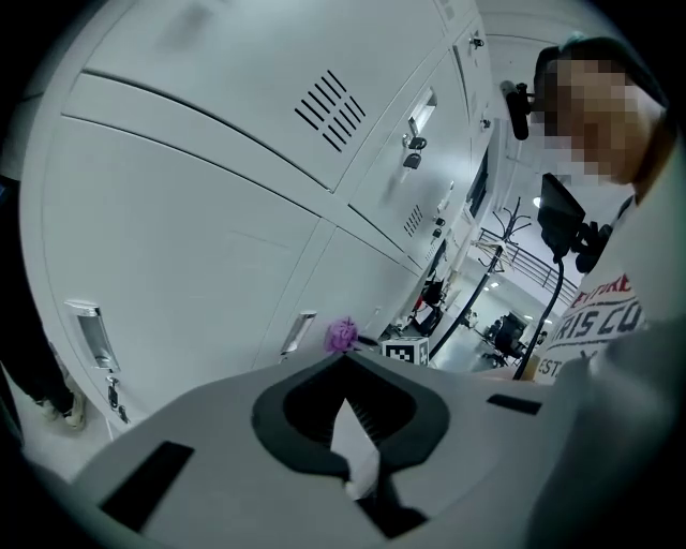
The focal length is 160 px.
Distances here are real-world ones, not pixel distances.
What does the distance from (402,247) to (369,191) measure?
0.209m

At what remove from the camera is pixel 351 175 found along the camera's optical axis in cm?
18.0

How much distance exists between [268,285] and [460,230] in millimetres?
1624

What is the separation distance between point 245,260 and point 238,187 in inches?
2.79

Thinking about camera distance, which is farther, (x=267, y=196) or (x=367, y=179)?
(x=367, y=179)

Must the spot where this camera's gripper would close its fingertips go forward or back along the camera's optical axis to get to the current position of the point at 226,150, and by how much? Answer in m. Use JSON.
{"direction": "back", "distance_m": 0.020}

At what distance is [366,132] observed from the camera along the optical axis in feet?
0.513

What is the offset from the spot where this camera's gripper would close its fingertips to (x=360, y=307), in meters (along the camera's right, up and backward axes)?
(0.036, -0.033, -0.292)

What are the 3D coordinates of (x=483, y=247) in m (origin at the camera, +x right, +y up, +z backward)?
(1.348, 0.250, -1.259)

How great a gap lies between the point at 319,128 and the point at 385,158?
0.368 ft

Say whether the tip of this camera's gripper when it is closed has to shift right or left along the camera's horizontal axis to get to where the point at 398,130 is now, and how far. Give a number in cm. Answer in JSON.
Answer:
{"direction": "right", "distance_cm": 7.1}

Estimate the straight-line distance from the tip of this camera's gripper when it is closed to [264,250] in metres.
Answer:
0.129

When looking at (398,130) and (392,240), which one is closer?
(398,130)

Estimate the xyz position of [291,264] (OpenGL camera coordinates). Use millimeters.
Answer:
(-64, 11, -192)

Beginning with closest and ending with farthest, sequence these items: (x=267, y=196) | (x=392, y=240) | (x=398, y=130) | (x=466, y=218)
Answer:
(x=267, y=196)
(x=398, y=130)
(x=392, y=240)
(x=466, y=218)

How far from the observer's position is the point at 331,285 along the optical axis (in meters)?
0.272

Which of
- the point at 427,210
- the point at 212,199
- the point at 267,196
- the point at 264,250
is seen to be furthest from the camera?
the point at 427,210

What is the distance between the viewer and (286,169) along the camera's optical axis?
131mm

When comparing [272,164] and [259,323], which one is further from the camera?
[259,323]

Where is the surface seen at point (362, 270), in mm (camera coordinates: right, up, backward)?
(38, 5, -314)

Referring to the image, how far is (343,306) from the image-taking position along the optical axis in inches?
13.31

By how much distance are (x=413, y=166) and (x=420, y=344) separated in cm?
28.9

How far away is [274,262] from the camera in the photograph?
176 millimetres

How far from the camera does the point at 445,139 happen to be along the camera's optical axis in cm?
27.2

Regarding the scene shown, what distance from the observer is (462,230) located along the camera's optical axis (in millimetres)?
1261

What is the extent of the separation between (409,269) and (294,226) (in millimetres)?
443

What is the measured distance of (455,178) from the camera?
0.416m
